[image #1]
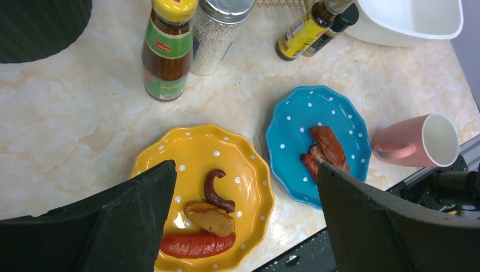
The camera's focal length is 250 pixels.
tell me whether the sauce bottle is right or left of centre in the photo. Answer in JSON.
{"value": "left"}
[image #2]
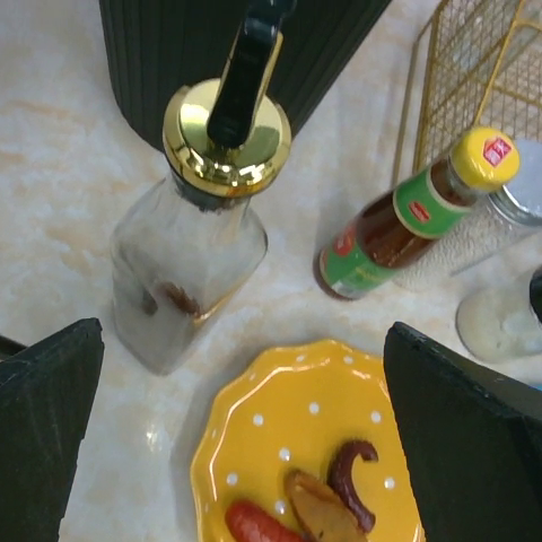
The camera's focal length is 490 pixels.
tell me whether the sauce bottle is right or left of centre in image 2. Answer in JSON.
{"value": "right"}
